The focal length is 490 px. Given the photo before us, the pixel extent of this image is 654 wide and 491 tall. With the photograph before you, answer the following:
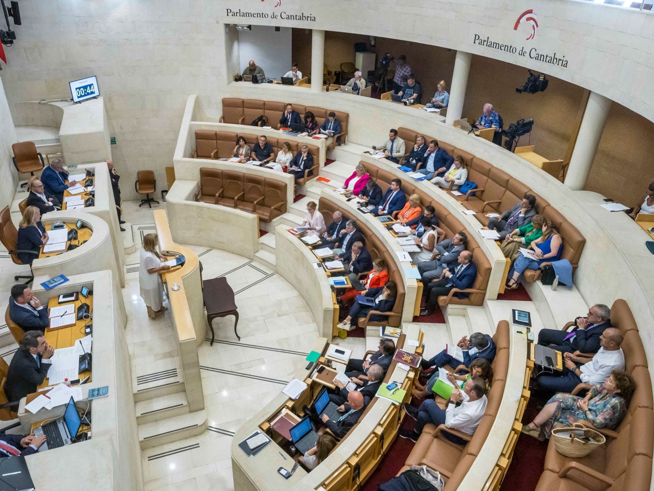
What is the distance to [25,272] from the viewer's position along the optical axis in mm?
7247

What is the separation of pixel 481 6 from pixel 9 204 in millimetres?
9462

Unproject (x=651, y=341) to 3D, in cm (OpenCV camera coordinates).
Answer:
(318, 94, 499)

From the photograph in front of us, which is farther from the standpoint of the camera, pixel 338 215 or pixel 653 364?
pixel 338 215

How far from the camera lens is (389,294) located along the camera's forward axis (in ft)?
23.3

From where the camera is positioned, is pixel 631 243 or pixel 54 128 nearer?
pixel 631 243

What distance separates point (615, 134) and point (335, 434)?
26.6 feet

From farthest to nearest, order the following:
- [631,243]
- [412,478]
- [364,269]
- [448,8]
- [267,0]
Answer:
[267,0] → [448,8] → [364,269] → [631,243] → [412,478]

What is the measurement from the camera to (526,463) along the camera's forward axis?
4.73 m

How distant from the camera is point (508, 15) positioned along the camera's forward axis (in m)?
8.54

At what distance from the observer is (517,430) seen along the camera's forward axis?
4.49m

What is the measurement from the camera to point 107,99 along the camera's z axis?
40.6 ft

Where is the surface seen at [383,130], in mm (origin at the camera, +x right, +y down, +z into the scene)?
(1275, -2631, 11373)

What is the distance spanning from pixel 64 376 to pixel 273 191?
21.0 ft

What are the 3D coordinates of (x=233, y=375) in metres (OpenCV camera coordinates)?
(-1.40, 1.94, 7.35)

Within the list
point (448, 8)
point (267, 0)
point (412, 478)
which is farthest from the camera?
point (267, 0)

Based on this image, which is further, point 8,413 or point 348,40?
point 348,40

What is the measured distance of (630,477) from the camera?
3773 mm

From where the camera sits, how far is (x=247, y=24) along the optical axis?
1210cm

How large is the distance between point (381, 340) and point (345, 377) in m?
0.62

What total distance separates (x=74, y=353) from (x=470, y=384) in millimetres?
4035

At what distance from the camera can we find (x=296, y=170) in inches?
421

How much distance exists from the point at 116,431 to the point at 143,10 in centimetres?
1089
